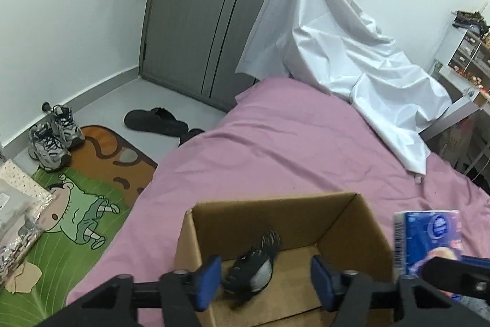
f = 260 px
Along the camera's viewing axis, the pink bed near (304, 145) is 425 millimetres out.
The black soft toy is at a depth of 210 millimetres.
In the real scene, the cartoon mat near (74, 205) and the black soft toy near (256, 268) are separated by 770 millimetres, point to point.
